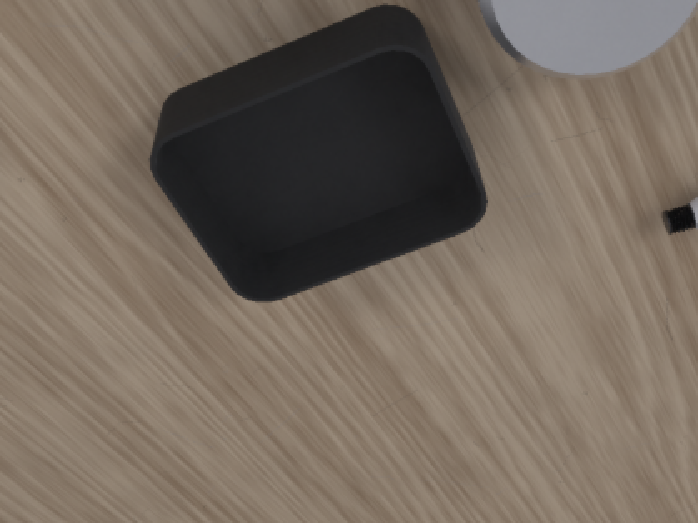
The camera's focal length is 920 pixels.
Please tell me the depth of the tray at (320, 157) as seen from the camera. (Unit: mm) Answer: 391 mm
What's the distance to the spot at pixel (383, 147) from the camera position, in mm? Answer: 390 mm
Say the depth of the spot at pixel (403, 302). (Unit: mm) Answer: 450 mm
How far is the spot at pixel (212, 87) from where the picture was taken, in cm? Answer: 35.9 cm
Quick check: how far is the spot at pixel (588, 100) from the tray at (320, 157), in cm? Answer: 11.6 cm
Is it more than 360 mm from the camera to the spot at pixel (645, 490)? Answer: yes
